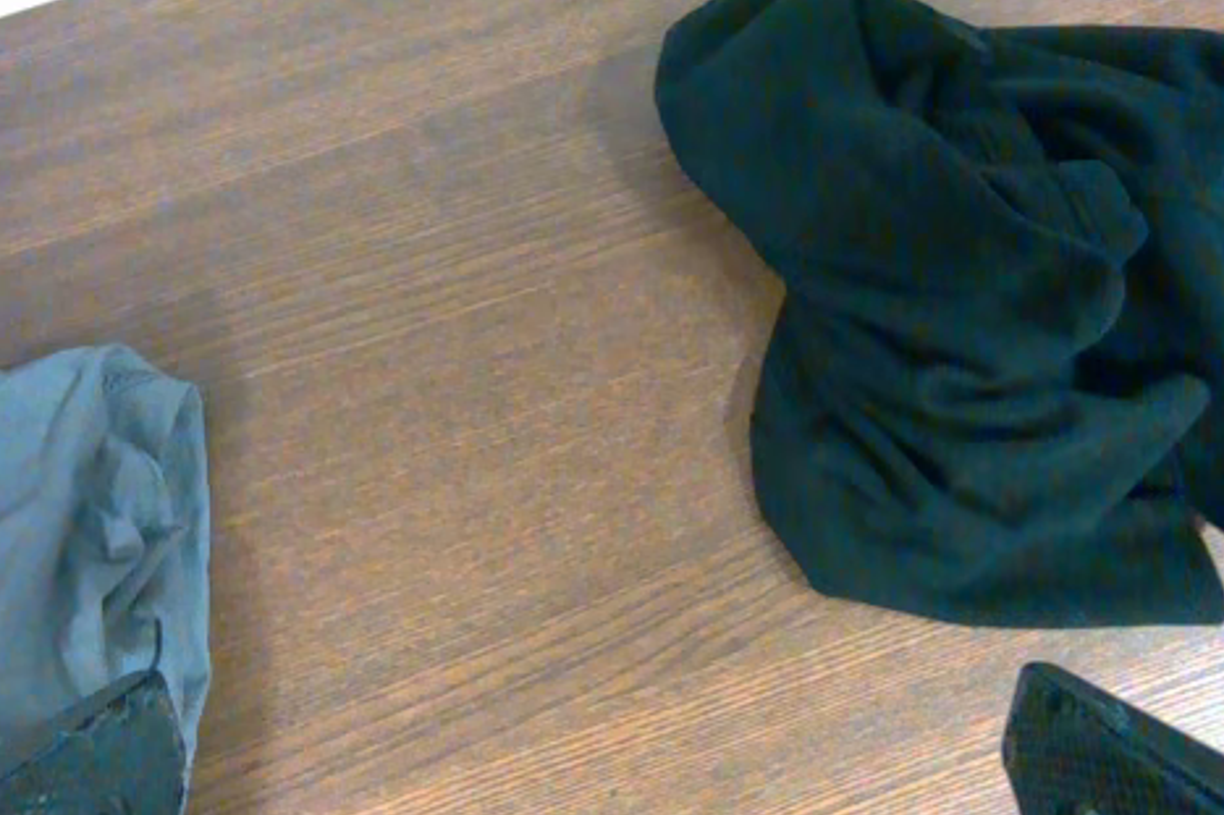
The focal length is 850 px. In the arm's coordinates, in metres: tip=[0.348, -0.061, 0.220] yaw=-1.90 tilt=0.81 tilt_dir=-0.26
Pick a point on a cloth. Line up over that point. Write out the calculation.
Cloth: pixel (1089, 224)
Spot straight below the gripper: (641, 721)
Error right in the picture ≈ 0.153 m
Error up in the picture ≈ 0.157 m
Picture right, in the arm's axes = (cos(yaw), sin(yaw)) = (cos(-1.90), sin(-1.90)) = (-0.323, -0.946)
Picture up, in the arm's axes = (-sin(yaw), cos(yaw)) = (0.946, -0.323)
Move = error right × picture right + error up × picture up = 0.153 × (-0.323, -0.946) + 0.157 × (0.946, -0.323) = (0.099, -0.195) m
New position = tip + move = (0.348, -0.061) + (0.099, -0.195) = (0.447, -0.256) m
Length of the move = √(0.099² + (-0.195)²) = 0.219 m
Already lined up (within 0.02 m)? 0.219 ≥ 0.02, so no
